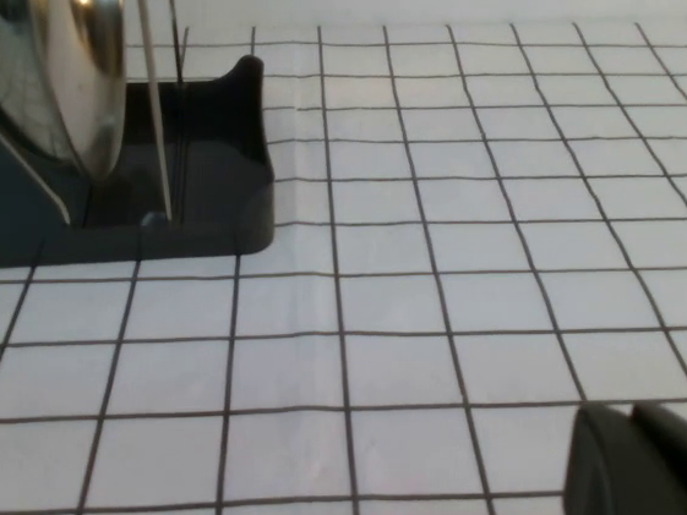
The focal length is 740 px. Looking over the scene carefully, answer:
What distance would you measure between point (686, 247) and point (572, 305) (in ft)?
0.261

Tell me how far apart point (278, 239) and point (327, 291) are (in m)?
0.045

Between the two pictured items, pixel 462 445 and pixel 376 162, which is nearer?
pixel 462 445

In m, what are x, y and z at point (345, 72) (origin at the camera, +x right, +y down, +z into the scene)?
(0.002, -0.127, 0.511)

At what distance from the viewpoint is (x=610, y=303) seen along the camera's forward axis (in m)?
0.351

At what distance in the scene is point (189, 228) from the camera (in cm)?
35.6

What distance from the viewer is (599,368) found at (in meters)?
0.321

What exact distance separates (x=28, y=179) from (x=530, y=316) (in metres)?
0.278

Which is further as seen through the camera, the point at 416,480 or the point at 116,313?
the point at 116,313

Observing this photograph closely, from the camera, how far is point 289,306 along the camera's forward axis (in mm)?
342

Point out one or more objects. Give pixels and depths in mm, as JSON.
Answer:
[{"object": "rack", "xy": [223, 184], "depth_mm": 413}, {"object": "lid", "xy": [64, 49], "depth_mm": 294}]

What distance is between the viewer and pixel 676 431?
10.4 cm

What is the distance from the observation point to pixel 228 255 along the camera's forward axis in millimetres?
367

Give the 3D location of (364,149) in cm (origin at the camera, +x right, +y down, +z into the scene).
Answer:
(1.2, -6.4, 44.2)

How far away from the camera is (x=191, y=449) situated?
0.932 ft

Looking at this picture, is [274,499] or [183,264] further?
[183,264]

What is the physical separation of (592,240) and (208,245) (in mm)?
194

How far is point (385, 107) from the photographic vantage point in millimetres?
479
